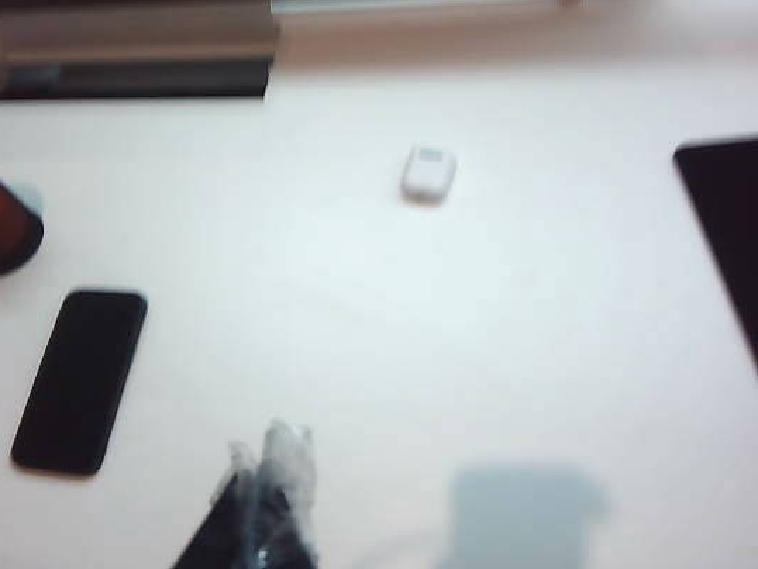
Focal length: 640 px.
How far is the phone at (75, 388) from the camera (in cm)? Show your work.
Physical size ≈ 15.5 cm
Edge pixels: (52, 470), (104, 291)
Size in pixels = √((104 − 52)² + (470 − 291)²) = 186 px
Distance from the camera = focal length × physical size ÷ size in pixels = 640 × 15.5 ÷ 186 = 53.3 cm
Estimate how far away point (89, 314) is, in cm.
58.1
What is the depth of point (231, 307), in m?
0.568
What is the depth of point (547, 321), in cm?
50.6
